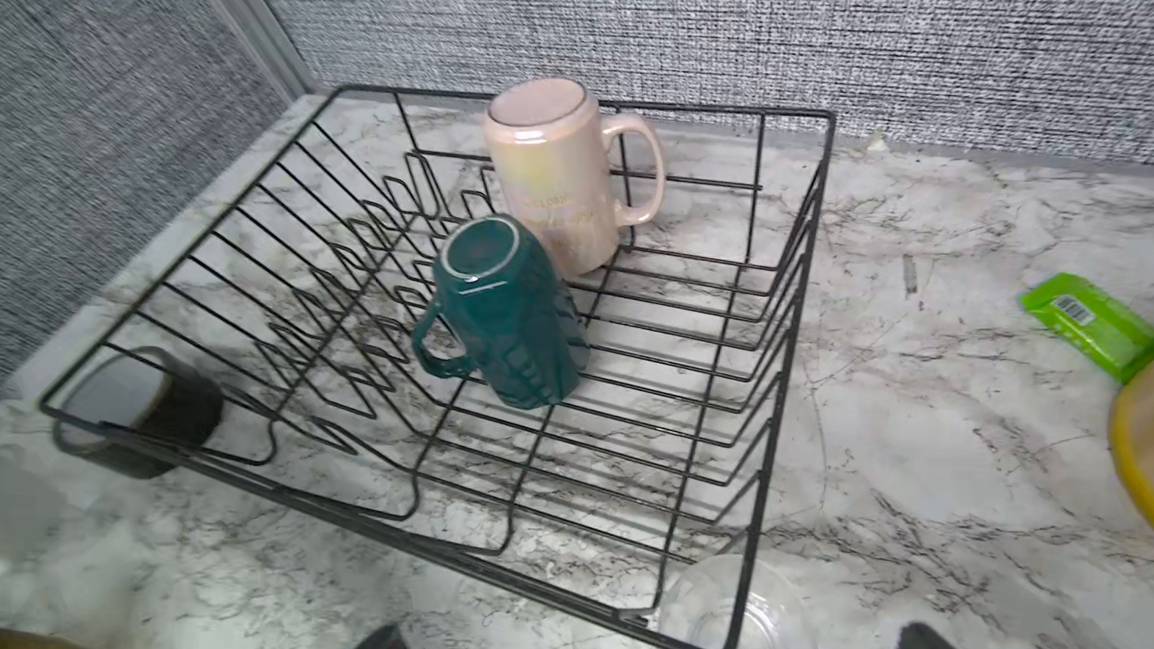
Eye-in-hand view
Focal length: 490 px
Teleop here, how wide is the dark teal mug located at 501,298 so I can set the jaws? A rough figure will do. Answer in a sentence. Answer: The width across the dark teal mug located at 501,298 works out to 108 mm.
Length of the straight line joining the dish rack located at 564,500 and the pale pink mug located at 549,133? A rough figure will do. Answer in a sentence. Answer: The dish rack located at 564,500 and the pale pink mug located at 549,133 are 239 mm apart.
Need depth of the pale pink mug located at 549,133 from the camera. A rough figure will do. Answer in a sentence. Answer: The estimated depth of the pale pink mug located at 549,133 from the camera is 337 mm.
